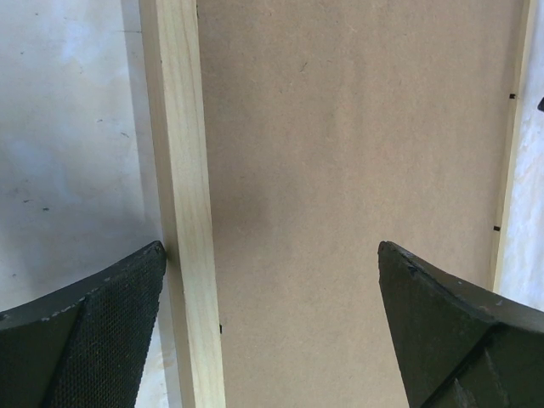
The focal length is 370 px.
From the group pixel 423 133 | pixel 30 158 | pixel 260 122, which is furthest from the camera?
pixel 423 133

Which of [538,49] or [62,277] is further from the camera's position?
[538,49]

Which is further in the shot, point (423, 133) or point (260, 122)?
point (423, 133)

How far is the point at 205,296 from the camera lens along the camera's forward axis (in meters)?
0.16

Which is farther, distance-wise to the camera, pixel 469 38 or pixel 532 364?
pixel 469 38

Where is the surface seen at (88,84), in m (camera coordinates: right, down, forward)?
(-0.063, -0.041, 0.126)

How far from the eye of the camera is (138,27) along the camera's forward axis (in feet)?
0.43

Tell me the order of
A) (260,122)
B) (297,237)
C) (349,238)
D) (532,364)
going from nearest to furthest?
1. (532,364)
2. (260,122)
3. (297,237)
4. (349,238)

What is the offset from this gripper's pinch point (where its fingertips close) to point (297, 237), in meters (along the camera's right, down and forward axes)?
(0.014, -0.001, 0.047)

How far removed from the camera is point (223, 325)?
0.571 ft

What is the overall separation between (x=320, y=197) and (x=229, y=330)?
3.29 inches

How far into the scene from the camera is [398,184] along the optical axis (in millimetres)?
246

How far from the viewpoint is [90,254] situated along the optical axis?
136 millimetres

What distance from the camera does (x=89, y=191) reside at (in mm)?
132

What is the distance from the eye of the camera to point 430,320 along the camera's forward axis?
99mm

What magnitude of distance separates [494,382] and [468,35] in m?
0.27

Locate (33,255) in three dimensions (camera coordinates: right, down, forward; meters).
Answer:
(-0.081, 0.018, 0.124)

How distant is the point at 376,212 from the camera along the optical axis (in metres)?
0.24

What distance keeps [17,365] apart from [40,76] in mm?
93

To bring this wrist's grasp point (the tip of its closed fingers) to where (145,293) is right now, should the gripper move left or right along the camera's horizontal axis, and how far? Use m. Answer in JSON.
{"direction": "left", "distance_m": 0.043}

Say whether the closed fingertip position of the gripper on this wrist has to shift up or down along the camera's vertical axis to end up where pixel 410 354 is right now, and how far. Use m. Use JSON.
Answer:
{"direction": "down", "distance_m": 0.028}

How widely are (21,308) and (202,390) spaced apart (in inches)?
4.11

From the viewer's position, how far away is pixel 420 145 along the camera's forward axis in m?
0.26

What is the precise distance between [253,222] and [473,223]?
0.24m

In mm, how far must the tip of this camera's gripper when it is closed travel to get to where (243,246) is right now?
28

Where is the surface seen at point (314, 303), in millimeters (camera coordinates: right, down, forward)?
(24, 58, 213)

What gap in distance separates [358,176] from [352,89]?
50 mm
